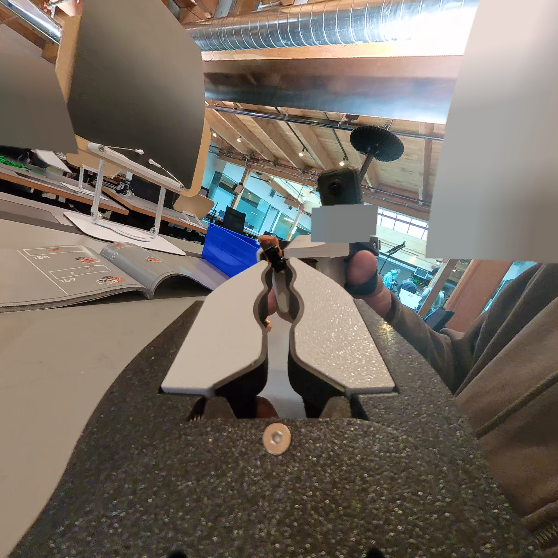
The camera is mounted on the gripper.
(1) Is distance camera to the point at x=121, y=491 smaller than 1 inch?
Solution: Nope.
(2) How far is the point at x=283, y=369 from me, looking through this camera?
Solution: Approximately 29.9 centimeters.
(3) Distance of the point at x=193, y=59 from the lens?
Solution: 66.2 centimeters.
